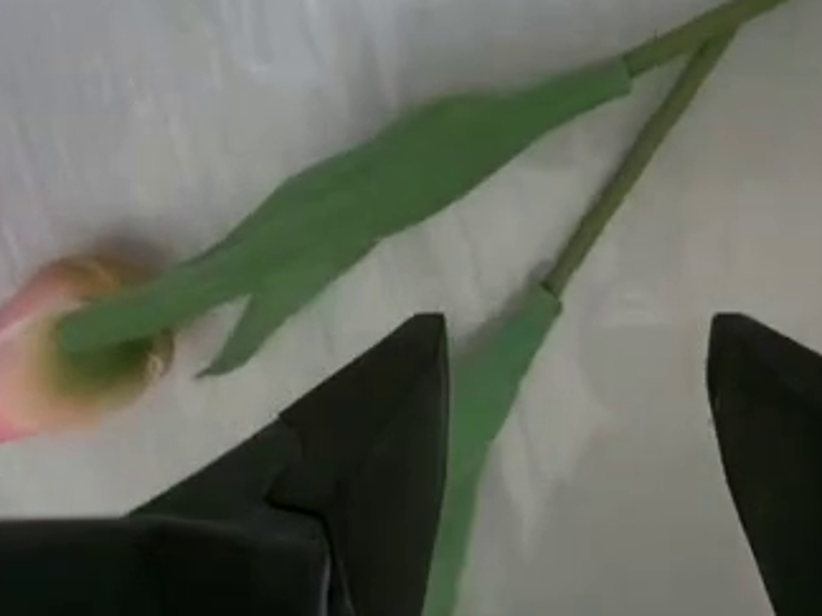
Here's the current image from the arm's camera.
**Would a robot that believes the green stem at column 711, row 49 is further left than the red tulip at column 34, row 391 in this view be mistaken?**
yes

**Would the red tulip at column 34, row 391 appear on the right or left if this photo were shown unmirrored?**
left

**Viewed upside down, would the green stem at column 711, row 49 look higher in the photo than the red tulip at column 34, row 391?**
no

